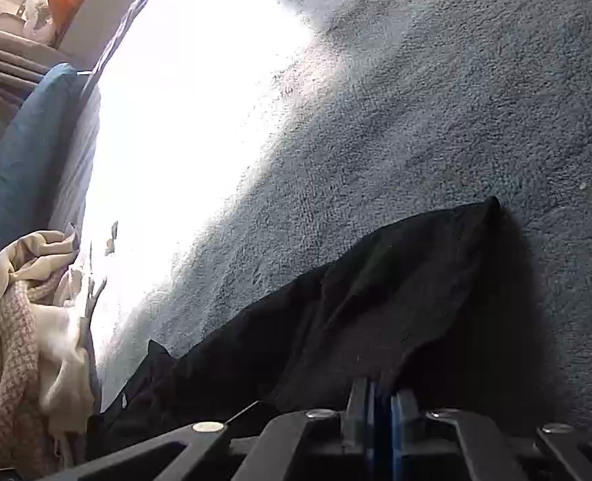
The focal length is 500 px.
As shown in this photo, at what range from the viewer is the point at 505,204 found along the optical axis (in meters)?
0.20

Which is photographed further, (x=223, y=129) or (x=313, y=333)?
(x=223, y=129)

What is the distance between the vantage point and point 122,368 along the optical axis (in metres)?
0.49

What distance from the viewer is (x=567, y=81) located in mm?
188

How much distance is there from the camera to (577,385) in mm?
150

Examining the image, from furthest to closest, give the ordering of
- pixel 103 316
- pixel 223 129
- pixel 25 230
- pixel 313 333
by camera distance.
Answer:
pixel 25 230, pixel 103 316, pixel 223 129, pixel 313 333

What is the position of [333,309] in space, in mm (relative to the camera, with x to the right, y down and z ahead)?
(16, 30, 225)

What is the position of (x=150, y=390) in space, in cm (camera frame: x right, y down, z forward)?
(-12.1, 11.9, 39.7)

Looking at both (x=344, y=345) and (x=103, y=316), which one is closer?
(x=344, y=345)

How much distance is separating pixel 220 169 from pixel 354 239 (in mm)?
193

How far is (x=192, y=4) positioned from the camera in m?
0.70

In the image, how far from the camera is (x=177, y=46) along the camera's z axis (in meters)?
0.68

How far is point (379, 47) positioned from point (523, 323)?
19.8 cm

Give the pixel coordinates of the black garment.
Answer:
(368, 291)

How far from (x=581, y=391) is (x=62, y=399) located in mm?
570

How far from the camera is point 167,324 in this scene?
0.42 meters

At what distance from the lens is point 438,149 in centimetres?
23.7

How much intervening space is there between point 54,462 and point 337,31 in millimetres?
626
